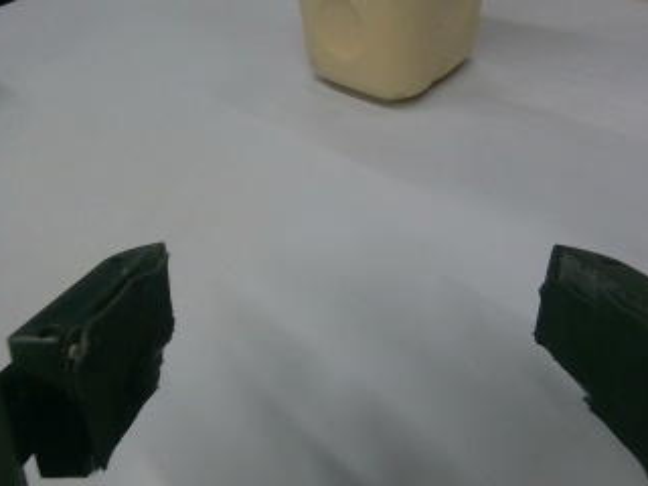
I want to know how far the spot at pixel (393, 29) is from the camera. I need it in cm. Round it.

21 cm.

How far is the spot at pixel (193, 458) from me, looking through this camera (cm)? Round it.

13 cm.

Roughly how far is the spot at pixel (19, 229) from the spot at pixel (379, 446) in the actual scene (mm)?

202 mm.

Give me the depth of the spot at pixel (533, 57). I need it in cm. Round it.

27 cm.

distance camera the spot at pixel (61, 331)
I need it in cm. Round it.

6 cm.

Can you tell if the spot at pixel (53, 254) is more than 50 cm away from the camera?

No.

